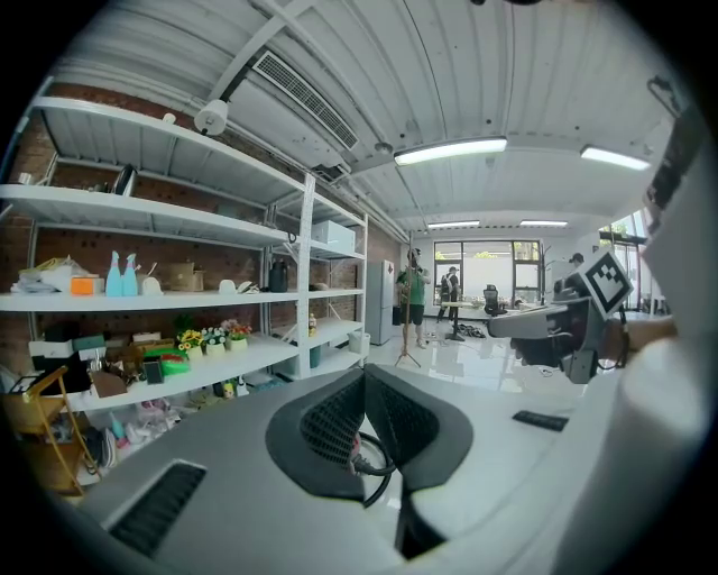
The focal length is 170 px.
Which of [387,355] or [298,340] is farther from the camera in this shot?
[387,355]

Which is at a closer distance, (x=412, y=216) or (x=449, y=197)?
(x=449, y=197)

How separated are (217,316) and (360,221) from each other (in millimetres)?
1776

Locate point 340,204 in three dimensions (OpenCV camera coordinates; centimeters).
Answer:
(-32.6, -135.7, 267.7)

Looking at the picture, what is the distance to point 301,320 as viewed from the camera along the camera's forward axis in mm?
1238

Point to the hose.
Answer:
(379, 458)

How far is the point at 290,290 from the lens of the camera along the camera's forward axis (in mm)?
1376

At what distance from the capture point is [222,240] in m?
1.14

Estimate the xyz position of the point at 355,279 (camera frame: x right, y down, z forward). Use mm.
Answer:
(-92, -130, 3161)

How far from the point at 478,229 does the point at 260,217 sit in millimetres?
5825

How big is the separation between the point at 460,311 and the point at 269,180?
5482 millimetres

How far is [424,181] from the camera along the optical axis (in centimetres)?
255.5

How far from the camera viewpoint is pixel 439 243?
5356 mm

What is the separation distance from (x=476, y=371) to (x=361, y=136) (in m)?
3.30

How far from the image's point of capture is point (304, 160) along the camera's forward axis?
1671 mm

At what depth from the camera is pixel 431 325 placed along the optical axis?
13.989ft

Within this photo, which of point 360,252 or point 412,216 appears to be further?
point 412,216

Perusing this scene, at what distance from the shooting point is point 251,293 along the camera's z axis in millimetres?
915
